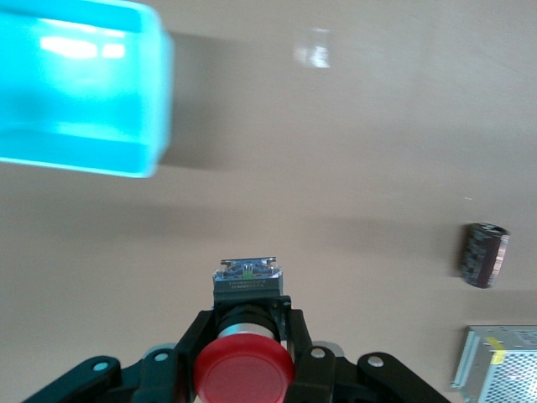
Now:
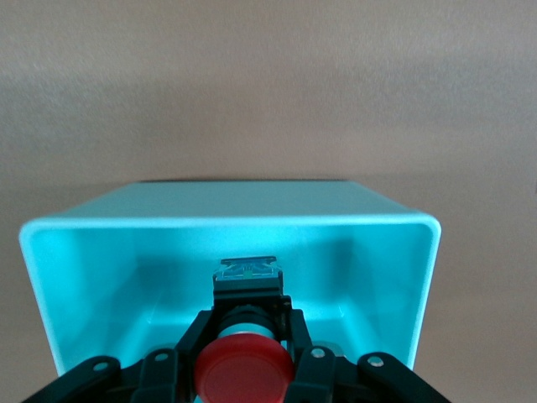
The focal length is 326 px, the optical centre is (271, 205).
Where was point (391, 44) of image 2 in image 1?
out of view
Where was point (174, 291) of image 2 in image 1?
[33, 105]
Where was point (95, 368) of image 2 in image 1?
on the gripper
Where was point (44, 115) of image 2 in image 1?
out of view
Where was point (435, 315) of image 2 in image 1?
[232, 159]
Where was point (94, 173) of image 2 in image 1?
out of view
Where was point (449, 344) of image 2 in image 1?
[246, 188]
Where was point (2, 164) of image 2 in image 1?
out of view
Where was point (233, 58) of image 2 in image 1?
out of view
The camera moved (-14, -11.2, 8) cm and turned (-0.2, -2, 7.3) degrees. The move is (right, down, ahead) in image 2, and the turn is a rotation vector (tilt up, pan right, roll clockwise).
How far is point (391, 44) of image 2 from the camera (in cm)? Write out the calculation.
Match in image 1: out of view, so can't triangulate
Estimated depth ~ 15.9 cm
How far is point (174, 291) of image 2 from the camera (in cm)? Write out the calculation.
Match in image 1: (33, 105)
Lens distortion: small
Without the rotation = (33, 105) rotated by (0.2, 2, -7.3) degrees = (39, 136)
Disparity in y = 136 - 291 = -155 px
Pixels from centre = 136 - 205 = -69 px
Depth = (focal length * move down - pixels from centre * move ahead) / disparity = (326 * (-11.2) - (-69) * 8) / (-155) = (-3651.2 - (-552)) / (-155) = -3099.2 / (-155) = 20.0 cm
